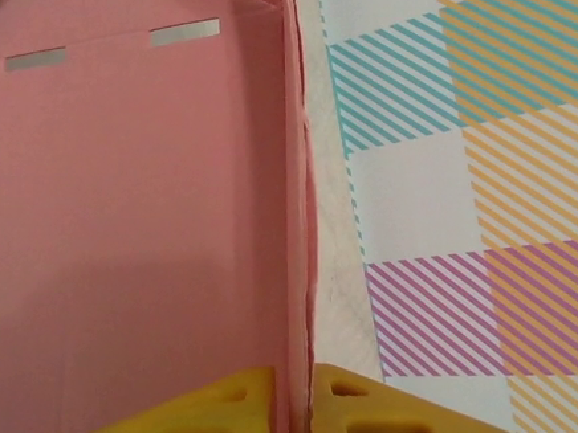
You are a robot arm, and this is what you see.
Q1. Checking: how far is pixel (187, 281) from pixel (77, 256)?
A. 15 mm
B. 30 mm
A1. B

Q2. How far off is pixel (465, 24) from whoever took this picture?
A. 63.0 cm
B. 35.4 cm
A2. B

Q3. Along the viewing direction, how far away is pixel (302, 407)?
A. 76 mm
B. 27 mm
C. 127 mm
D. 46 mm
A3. A

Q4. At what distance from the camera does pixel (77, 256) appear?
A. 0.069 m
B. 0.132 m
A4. B

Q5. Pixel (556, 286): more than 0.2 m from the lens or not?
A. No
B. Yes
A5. B

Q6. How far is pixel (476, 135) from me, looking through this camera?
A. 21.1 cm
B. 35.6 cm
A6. B

